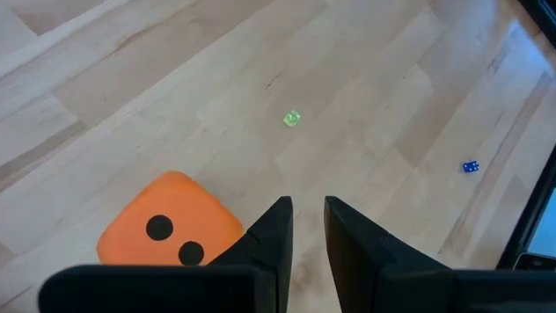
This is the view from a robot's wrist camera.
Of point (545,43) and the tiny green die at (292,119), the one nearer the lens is the tiny green die at (292,119).
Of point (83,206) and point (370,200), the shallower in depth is point (83,206).
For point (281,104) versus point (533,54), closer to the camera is point (281,104).
